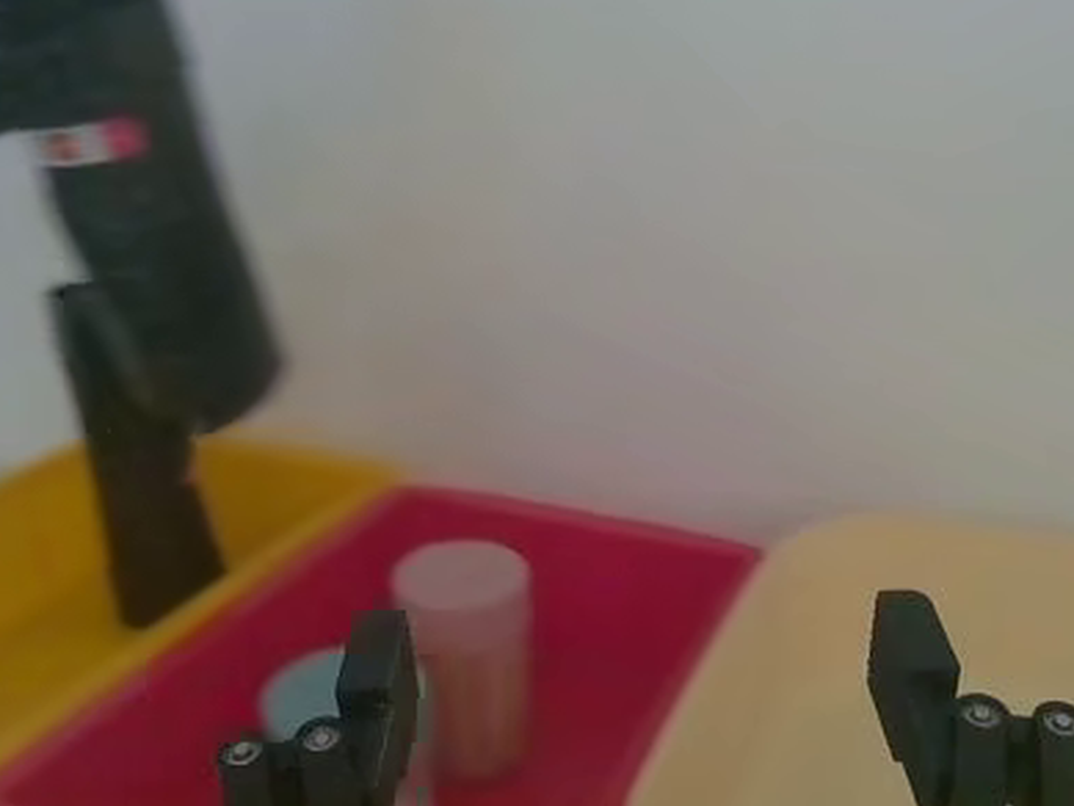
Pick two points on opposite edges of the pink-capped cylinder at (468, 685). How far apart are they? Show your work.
Actual span ≈ 8.8 cm
Edge pixels: (458, 542), (476, 779)
Span in the image = √((476 − 458)² + (779 − 542)²) = 238 px
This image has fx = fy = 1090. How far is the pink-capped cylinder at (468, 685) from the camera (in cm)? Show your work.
Distance from the camera = focal length × actual span / span in the image = 1090 × 8.8 / 238 = 40.3 cm
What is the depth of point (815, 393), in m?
0.474
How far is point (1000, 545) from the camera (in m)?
0.439
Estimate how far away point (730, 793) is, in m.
0.384
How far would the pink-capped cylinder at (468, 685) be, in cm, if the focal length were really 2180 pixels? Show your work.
Distance from the camera = focal length × actual span / span in the image = 2180 × 8.8 / 238 = 80.6 cm
